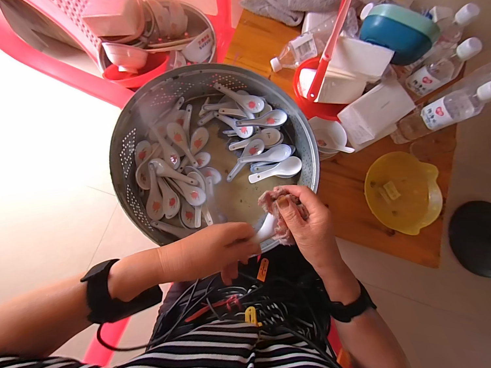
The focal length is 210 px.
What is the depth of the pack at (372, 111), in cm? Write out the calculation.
Endpoints: (347, 138), (409, 95)
Physical span: about 17.1 cm
Span in the image = sqrt((409 - 347)^2 + (138 - 95)^2) = 75 px
Distance = focal length * physical span / span in the image = 210 * 17.1 / 75 = 47.9 cm
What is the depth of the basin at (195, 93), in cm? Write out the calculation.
Endpoints: (113, 187), (306, 118)
Physical span: about 46.7 cm
Span in the image = sqrt((306 - 113)^2 + (187 - 118)^2) = 205 px
Distance = focal length * physical span / span in the image = 210 * 46.7 / 205 = 47.8 cm
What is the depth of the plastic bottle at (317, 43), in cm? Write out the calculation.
Endpoints: (270, 63), (356, 17)
Physical span: about 24.7 cm
Span in the image = sqrt((356 - 270)^2 + (63 - 17)^2) = 98 px
Distance = focal length * physical span / span in the image = 210 * 24.7 / 98 = 52.9 cm
